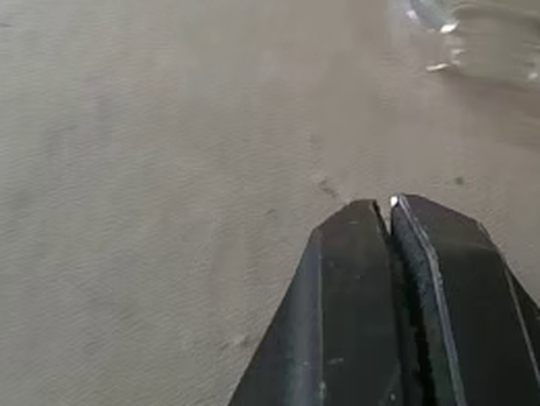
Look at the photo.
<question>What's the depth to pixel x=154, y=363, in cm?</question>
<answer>10.8</answer>
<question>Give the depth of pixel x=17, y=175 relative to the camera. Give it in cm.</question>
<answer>12.1</answer>
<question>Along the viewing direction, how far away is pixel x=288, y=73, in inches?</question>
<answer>4.8</answer>
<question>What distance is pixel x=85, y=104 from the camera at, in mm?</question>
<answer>126</answer>
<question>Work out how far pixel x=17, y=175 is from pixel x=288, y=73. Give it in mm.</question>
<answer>43</answer>
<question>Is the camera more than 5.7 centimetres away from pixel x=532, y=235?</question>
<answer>Yes.</answer>
